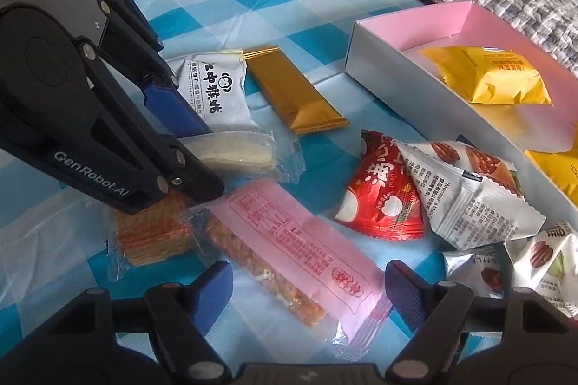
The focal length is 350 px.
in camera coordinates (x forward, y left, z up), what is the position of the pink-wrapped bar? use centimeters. (14.1, 0.4, -2.3)
